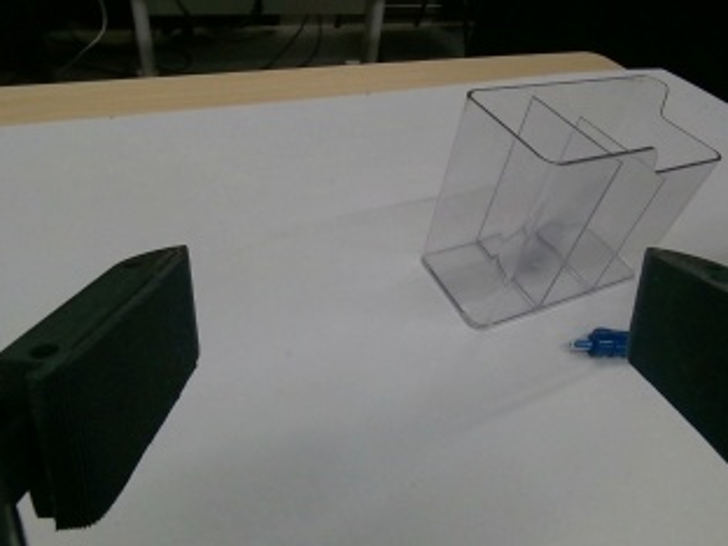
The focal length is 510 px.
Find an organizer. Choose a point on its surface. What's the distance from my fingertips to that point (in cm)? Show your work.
Where the fingertips would meet: pixel (426, 295), depth ~ 11.2 cm
Organizer: pixel (577, 173), depth ~ 19.9 cm
Forward = object depth - fingertip depth = 19.9 - 11.2 = 8.7 cm
Right of the fingertips ~ 6.8 cm
Down from the fingertips ~ -4.3 cm
Total distance = sqrt(forward**2 + right**2 + down**2) = sqrt(8.7**2 + 6.8**2 + (-4.3)**2) = 11.8 cm
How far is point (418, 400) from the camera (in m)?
0.225
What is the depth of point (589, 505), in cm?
20.2
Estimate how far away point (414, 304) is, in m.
0.266
